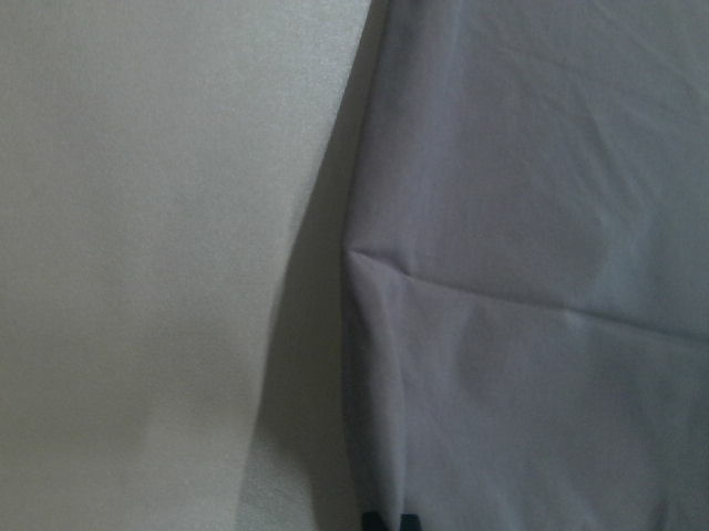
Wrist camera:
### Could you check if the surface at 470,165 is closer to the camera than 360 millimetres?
Yes.

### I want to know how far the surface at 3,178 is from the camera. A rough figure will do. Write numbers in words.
One hundred forty millimetres.

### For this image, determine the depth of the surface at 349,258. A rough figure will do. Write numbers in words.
One hundred eighty-seven millimetres.

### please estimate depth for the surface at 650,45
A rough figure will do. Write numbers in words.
Two hundred ninety-seven millimetres.

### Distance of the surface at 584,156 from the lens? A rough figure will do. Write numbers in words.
Two hundred sixty-one millimetres.

